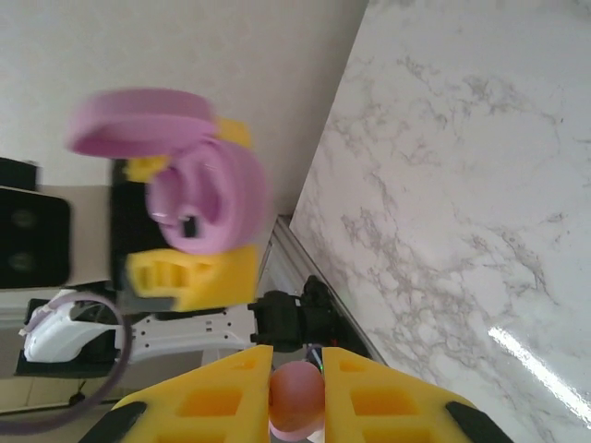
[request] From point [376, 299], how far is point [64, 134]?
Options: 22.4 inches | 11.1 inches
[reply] 22.4 inches
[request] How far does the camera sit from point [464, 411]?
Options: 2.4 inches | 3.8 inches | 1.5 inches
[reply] 2.4 inches
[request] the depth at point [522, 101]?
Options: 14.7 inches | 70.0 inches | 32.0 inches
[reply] 14.7 inches
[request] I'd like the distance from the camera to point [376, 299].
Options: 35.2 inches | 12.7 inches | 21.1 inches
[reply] 21.1 inches
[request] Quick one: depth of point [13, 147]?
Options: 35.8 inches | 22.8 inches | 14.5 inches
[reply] 22.8 inches
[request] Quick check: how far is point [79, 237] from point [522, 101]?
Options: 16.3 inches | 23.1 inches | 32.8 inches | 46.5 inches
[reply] 16.3 inches
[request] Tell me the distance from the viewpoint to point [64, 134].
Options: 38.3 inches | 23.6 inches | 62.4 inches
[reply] 23.6 inches
